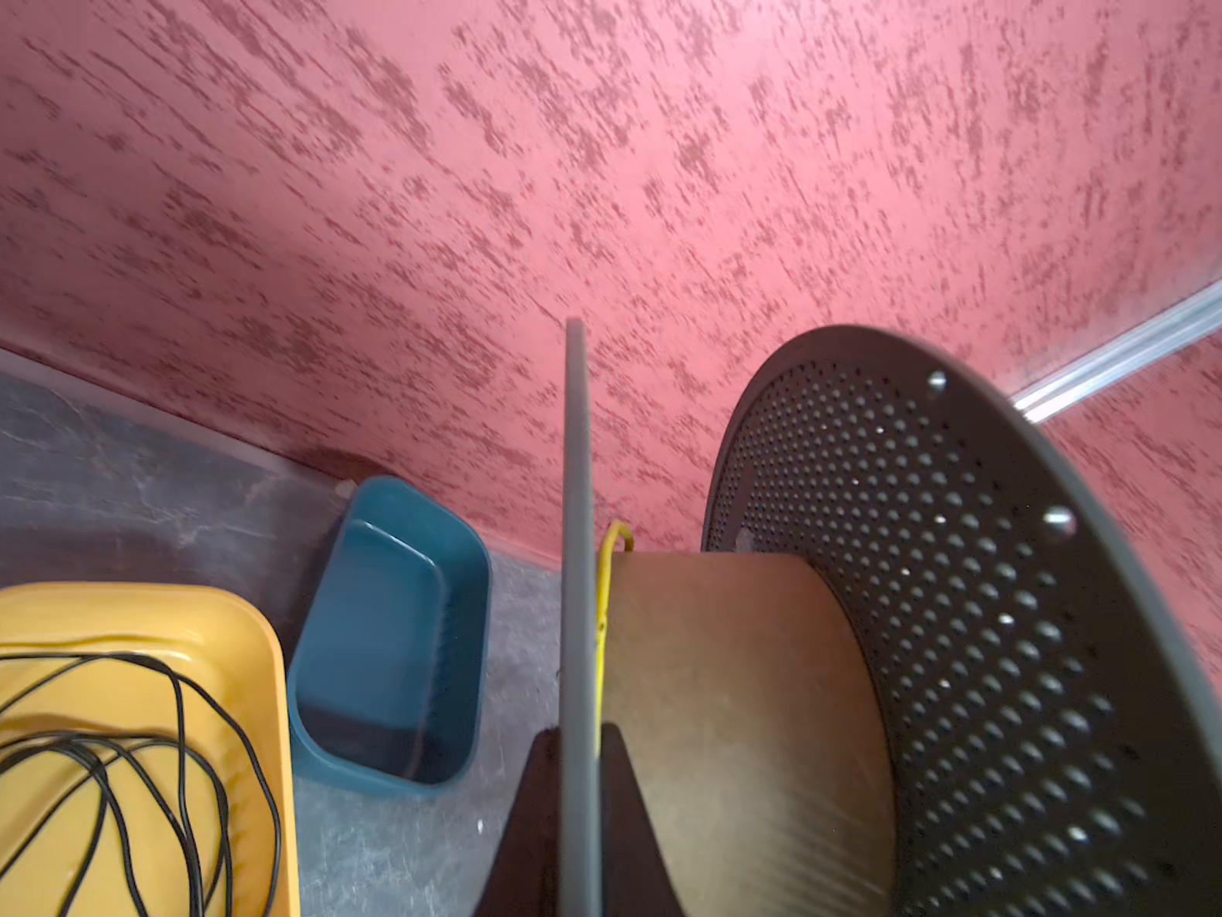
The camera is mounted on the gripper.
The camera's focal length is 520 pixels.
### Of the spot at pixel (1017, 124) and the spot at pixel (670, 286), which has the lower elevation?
the spot at pixel (670, 286)

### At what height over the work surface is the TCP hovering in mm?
355 millimeters

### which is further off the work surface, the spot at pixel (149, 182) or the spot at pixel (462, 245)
the spot at pixel (462, 245)

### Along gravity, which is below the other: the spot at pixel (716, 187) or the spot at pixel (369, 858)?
the spot at pixel (369, 858)

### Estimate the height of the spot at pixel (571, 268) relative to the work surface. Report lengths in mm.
316 millimeters

